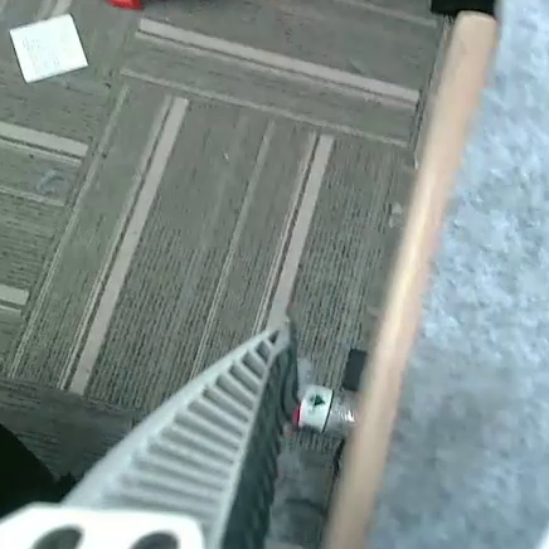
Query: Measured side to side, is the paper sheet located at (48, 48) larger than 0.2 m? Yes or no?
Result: No
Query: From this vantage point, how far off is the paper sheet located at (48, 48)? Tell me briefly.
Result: The estimated depth of the paper sheet located at (48, 48) from the camera is 0.942 m.
